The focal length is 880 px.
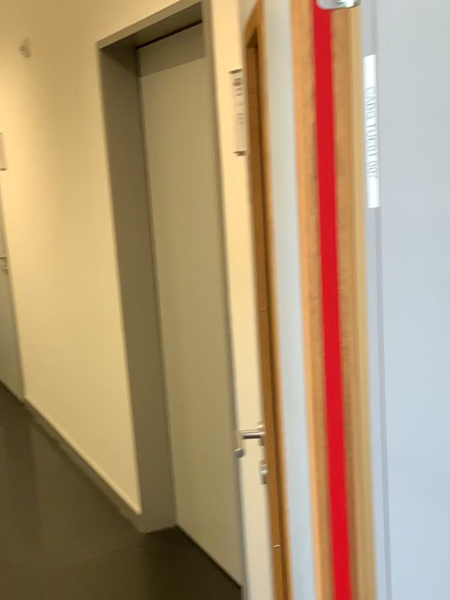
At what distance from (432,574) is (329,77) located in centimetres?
47

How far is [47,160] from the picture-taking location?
4.32 m

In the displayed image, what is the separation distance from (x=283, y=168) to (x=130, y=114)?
2602mm

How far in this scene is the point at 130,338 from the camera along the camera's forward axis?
365 centimetres

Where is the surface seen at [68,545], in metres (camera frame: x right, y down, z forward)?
(-0.66, 1.04, 3.67)

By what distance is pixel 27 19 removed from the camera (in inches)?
170

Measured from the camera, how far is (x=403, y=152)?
756mm

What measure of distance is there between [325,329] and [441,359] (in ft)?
0.62

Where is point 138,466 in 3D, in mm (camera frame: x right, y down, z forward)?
(-373, 723, 3782)

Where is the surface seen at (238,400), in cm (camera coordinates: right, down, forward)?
(4, 30, 265)

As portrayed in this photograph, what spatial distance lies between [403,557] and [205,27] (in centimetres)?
203

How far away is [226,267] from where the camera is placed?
2658 millimetres

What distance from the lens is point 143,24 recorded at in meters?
2.93

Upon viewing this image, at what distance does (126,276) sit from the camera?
360 cm

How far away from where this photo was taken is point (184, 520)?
3681 mm

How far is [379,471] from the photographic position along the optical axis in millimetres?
864
